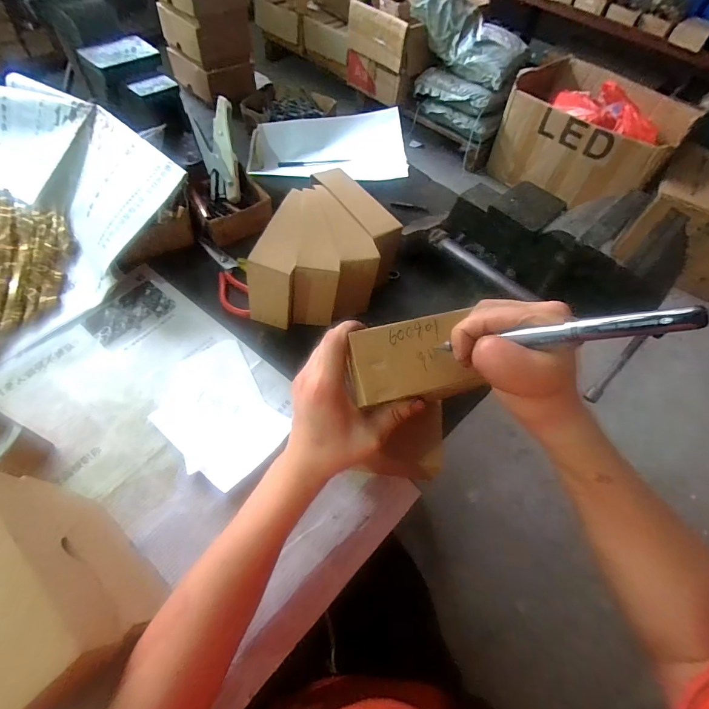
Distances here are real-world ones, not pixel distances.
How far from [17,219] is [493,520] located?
3.932 ft

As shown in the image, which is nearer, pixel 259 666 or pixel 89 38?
pixel 259 666

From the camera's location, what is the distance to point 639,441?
1.25m

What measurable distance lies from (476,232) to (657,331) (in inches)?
17.50

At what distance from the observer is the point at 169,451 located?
1.487 feet

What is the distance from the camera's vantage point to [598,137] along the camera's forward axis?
1.38 m

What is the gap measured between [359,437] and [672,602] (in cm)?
24.4

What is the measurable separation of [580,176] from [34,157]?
69.01 inches

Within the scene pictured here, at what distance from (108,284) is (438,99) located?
1819mm

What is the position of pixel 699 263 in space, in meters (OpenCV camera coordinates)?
(1.297, -0.343, 1.427)

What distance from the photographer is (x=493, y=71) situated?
1605mm

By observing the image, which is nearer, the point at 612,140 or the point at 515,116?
the point at 612,140

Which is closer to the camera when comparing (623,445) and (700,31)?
(623,445)

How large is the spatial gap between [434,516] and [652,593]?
83.6cm

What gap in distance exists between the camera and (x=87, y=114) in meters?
0.64

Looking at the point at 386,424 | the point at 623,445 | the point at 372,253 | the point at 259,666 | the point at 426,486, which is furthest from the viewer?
the point at 623,445

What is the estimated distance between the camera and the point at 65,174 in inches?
25.07

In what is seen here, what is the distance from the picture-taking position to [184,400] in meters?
0.48

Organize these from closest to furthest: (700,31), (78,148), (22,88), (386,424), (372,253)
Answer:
(386,424) → (372,253) → (78,148) → (22,88) → (700,31)

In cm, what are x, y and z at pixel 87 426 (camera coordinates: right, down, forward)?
(-32.9, 8.8, 46.7)

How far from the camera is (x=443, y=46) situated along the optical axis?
1646mm

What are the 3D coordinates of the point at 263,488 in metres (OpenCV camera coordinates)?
(-0.074, 0.109, 0.307)

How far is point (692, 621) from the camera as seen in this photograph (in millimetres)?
257
